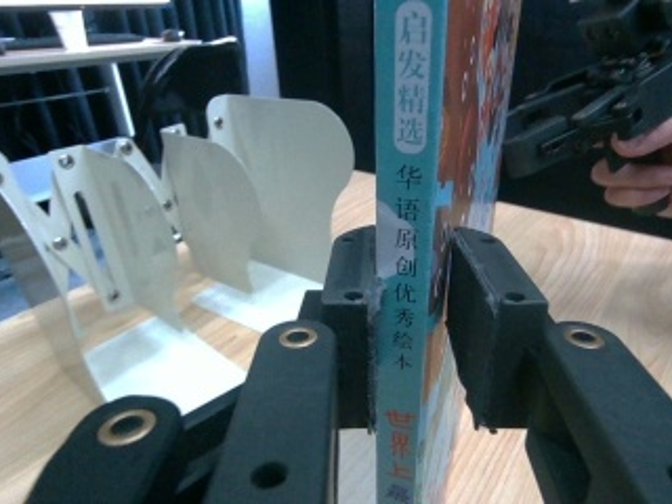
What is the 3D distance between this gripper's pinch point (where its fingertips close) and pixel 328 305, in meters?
0.04

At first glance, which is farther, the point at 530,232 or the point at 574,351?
the point at 530,232

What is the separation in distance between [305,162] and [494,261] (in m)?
0.32

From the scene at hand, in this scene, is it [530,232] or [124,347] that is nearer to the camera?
[124,347]

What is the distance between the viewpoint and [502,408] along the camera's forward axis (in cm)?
7.9

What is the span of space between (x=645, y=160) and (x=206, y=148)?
31.6 centimetres

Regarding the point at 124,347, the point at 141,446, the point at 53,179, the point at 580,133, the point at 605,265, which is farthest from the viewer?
the point at 605,265

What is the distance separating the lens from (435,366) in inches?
4.15

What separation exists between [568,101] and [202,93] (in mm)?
847

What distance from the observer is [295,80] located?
143.7cm

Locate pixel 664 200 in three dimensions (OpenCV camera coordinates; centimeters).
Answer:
(23.7, -3.7, 31.0)

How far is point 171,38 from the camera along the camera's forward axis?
1.51m

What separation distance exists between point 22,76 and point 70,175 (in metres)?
1.67

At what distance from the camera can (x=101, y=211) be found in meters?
0.36

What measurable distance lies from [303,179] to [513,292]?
337 millimetres

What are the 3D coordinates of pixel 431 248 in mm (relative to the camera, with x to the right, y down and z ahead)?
(17, -1, 79)

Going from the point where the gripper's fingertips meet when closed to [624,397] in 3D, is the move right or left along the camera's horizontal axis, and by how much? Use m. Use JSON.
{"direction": "right", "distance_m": 0.018}

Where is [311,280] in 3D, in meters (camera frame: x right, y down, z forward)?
(-0.023, 0.028, 0.449)

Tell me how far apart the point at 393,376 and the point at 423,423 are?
16mm

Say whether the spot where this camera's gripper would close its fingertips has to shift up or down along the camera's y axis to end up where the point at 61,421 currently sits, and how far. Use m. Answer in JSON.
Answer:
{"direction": "down", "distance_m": 0.106}

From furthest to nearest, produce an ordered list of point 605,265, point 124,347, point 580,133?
point 605,265, point 124,347, point 580,133

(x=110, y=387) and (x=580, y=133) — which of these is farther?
(x=110, y=387)

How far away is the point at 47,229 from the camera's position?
334 mm

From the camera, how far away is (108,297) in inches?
15.00

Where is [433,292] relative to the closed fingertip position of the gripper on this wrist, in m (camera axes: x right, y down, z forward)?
(0.000, 0.001, -0.025)

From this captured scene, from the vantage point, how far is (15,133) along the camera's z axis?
1665 mm

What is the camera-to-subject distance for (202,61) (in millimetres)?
968
